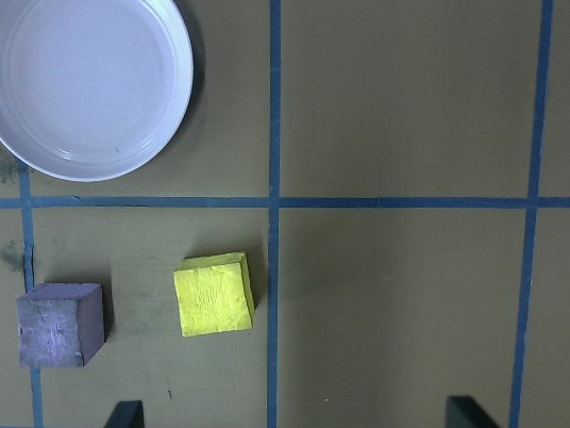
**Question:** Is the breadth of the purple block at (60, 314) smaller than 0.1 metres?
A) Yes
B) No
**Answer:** A

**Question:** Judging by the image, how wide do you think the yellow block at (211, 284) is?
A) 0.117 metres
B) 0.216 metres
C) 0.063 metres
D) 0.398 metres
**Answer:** C

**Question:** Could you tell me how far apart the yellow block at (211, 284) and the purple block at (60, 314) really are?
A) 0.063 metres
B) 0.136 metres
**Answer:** B

